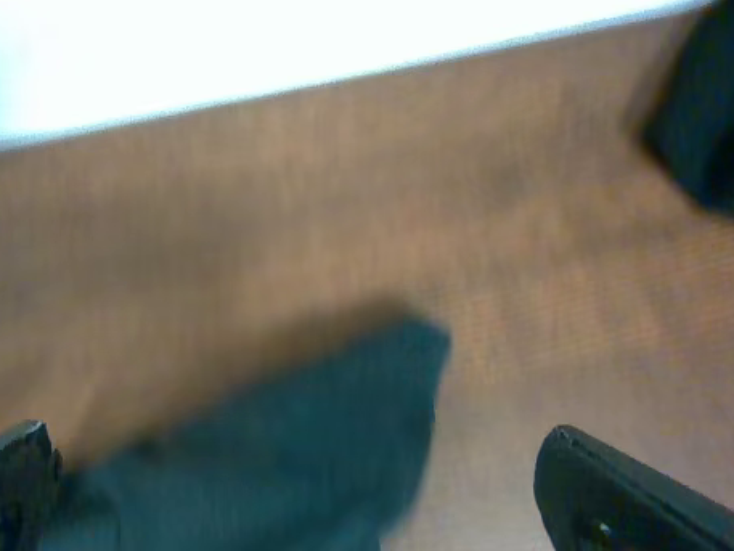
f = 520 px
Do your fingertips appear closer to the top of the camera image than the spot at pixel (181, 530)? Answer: Yes.
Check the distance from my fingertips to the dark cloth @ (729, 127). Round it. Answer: Roughly 24 centimetres.
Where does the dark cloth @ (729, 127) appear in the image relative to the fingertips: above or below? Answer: Above.
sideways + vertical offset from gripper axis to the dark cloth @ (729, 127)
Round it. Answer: 18 centimetres to the right and 3 centimetres up.
